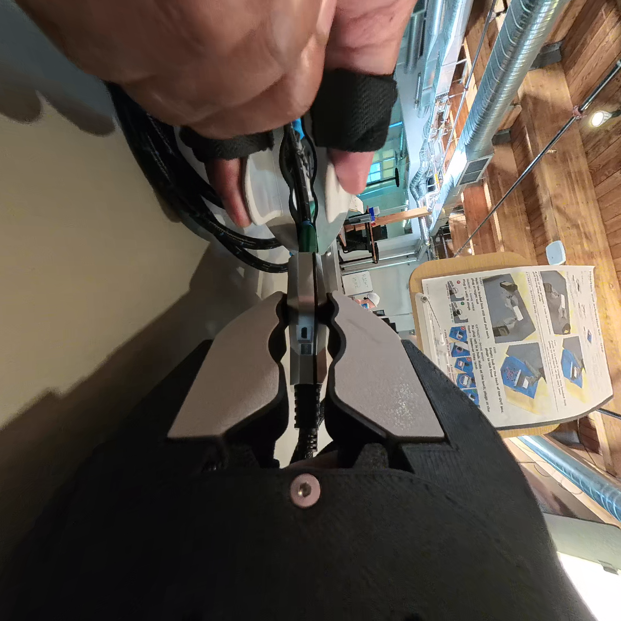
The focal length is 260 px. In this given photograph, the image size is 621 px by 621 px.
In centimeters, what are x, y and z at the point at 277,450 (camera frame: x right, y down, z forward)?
(-2.4, 10.2, 19.0)

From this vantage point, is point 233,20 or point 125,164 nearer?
point 233,20

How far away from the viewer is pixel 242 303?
6.77 inches

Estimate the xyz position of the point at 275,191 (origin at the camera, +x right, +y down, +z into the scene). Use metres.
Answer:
(-0.018, -0.062, 0.136)

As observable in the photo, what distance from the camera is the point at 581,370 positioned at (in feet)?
1.652

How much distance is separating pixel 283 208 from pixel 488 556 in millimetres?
149

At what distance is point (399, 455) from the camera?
61mm

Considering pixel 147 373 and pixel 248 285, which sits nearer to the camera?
pixel 147 373

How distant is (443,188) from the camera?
16.036 feet

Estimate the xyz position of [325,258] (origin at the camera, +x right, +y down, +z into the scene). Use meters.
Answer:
(0.026, -0.092, 0.464)

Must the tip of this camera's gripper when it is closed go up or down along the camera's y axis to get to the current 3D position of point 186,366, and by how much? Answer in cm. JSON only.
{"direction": "down", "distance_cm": 2.6}

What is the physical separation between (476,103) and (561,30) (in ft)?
2.919

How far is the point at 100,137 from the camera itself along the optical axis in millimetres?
94

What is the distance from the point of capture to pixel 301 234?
15.1 cm

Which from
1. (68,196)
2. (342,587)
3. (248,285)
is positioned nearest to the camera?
(342,587)

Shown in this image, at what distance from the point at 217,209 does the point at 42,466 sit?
13.5 centimetres

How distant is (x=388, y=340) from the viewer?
94mm

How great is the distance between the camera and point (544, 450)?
2.848 m

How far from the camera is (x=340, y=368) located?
0.082 metres

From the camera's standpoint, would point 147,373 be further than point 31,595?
Yes

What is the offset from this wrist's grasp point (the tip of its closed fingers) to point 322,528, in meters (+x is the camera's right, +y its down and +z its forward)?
(0.003, 0.046, -0.100)

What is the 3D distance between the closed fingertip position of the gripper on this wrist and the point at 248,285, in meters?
0.058

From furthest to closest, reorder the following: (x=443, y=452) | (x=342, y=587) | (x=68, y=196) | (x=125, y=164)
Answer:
(x=125, y=164), (x=68, y=196), (x=443, y=452), (x=342, y=587)

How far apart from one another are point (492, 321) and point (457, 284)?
9.2 centimetres

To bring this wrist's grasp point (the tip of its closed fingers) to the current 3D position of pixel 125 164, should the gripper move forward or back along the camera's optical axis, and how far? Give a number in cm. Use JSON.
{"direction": "back", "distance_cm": 4.2}

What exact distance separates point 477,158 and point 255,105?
461.2 centimetres
